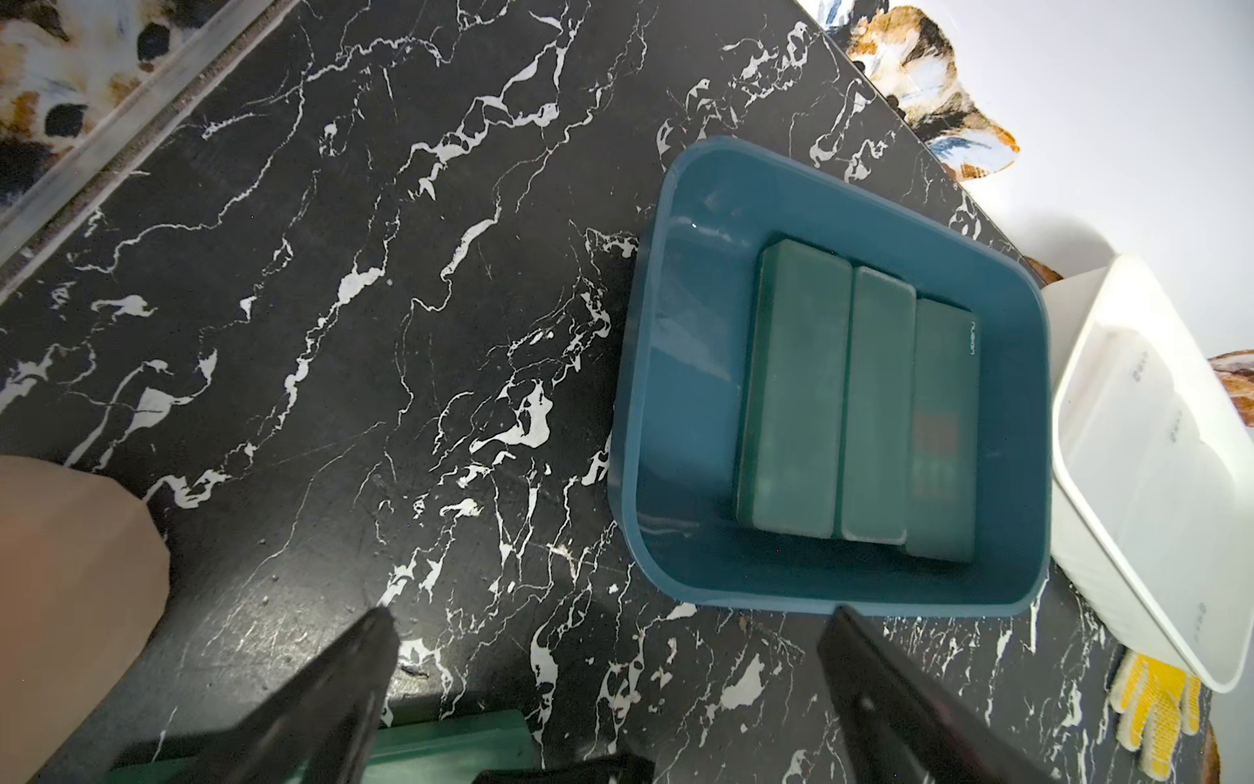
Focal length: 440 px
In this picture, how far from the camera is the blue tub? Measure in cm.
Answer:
29.7
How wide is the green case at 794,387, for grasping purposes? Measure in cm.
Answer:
7.4
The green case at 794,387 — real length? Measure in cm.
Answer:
19.3
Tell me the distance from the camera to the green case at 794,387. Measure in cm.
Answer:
31.0
